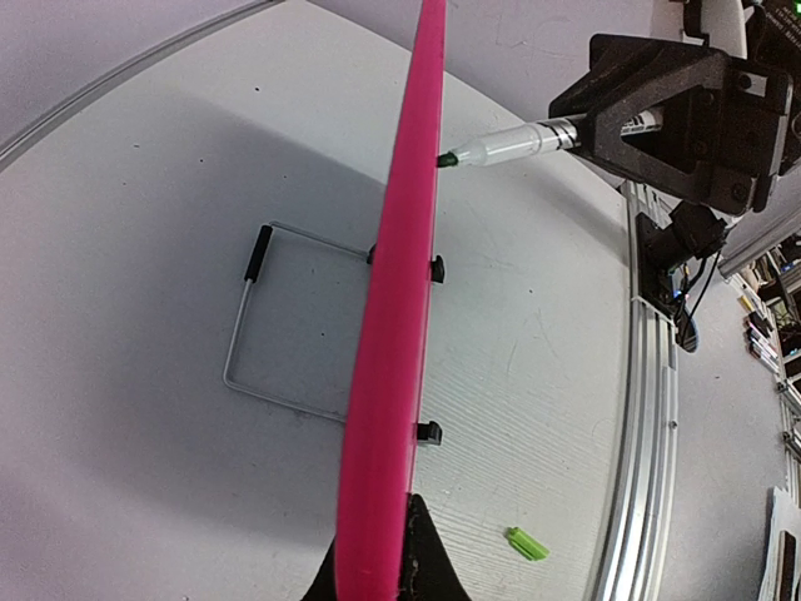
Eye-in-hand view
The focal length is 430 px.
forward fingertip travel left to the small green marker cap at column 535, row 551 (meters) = 0.118
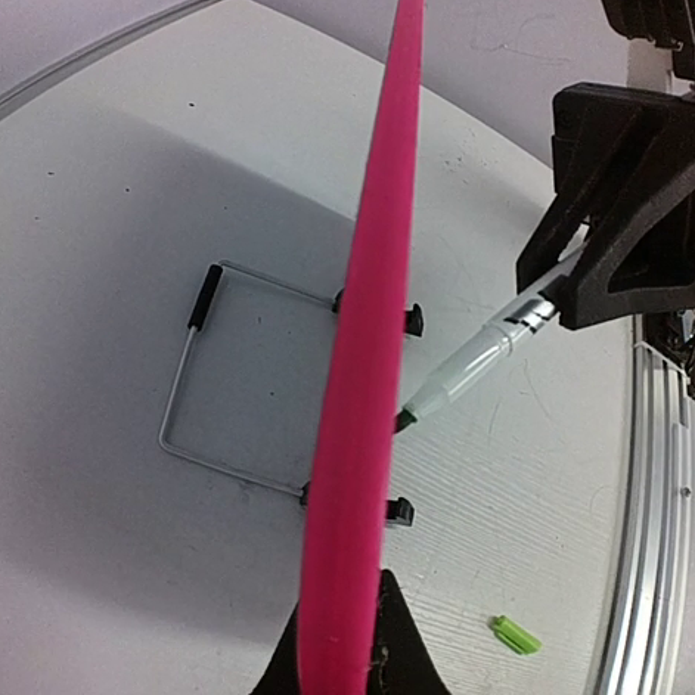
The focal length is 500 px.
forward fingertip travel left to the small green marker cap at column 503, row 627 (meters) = 0.124
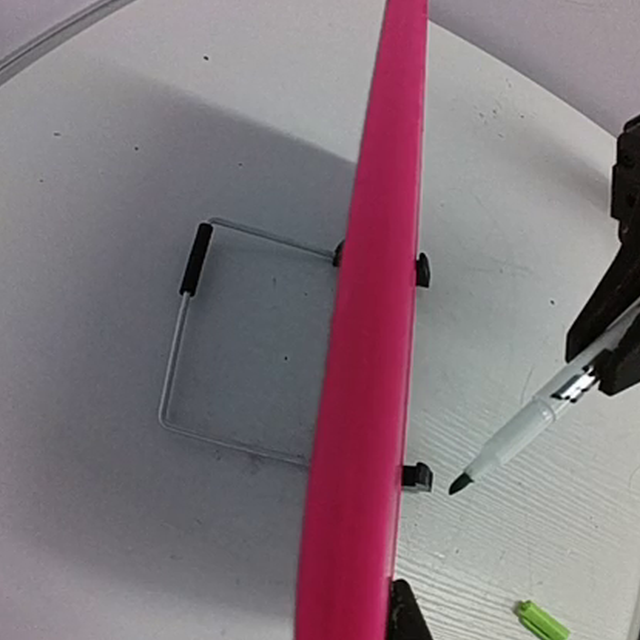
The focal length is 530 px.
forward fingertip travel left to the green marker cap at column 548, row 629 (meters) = 0.125
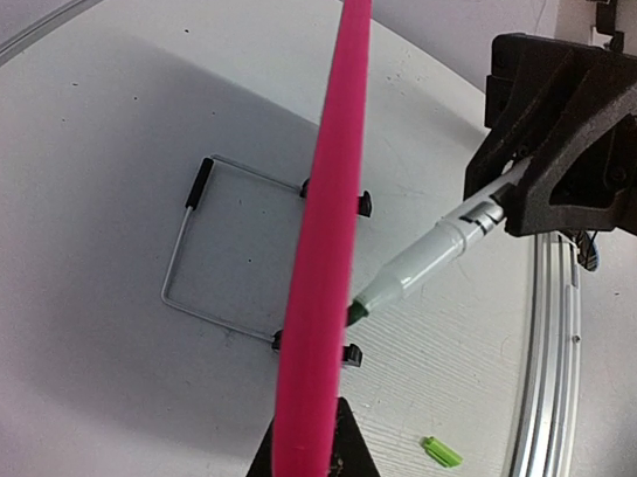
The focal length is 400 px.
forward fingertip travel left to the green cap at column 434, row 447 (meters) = 0.122
